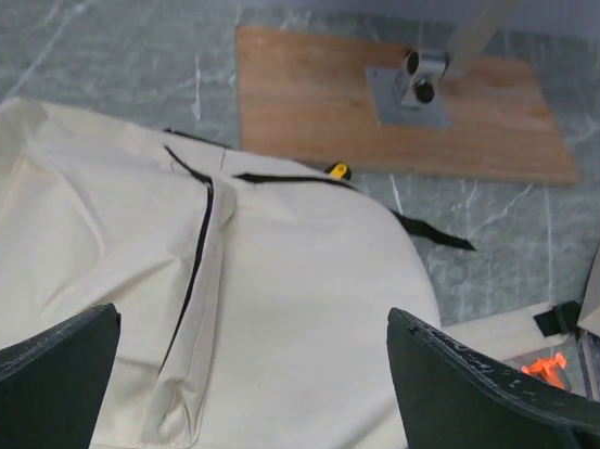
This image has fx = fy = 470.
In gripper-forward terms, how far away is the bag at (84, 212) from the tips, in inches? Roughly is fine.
About 6 in along the axis.
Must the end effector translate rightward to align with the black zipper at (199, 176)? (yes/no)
no
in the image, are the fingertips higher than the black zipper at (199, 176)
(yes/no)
No.
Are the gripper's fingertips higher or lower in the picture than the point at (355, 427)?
The gripper's fingertips are higher in the picture.
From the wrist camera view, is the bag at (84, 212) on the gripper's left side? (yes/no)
yes
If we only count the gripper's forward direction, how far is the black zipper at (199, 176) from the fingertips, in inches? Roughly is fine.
Around 9 in forward.
